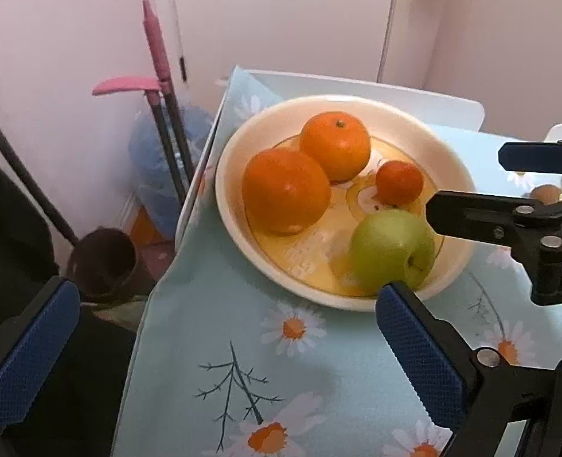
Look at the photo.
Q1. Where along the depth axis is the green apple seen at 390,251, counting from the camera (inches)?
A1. 7.7 in.

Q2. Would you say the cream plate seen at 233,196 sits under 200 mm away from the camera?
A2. No.

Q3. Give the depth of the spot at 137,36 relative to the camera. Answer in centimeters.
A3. 92.3 cm.

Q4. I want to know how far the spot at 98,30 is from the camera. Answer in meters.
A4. 0.712 m.

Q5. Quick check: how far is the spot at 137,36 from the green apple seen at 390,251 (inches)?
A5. 42.3 in.

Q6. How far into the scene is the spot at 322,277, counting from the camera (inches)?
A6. 9.2 in.

